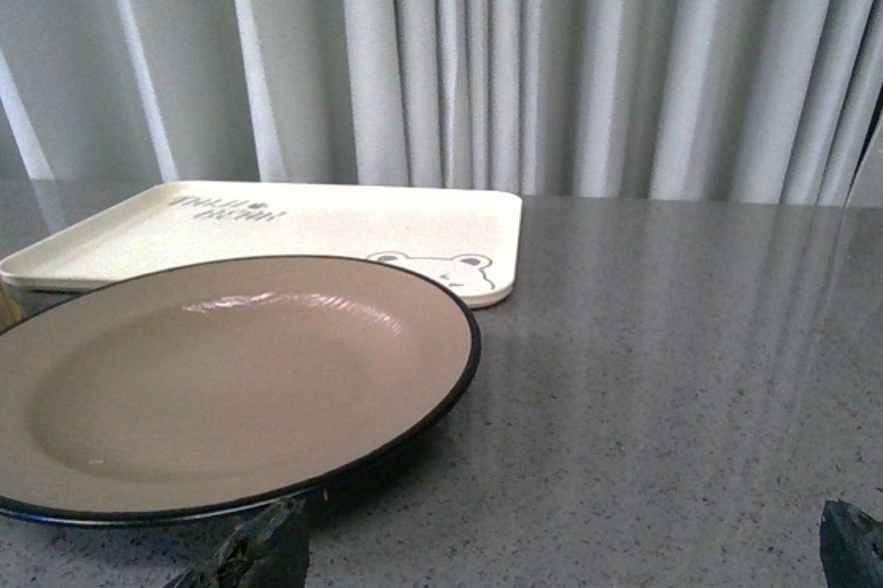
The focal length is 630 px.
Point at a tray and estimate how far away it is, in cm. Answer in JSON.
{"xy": [278, 232], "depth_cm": 57.8}
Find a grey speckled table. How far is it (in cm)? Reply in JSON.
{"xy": [705, 386], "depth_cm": 36.1}
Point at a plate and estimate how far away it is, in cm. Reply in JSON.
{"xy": [215, 377], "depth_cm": 32.7}
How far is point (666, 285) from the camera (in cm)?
49.2
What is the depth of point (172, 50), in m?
0.660
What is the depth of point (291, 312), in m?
0.366
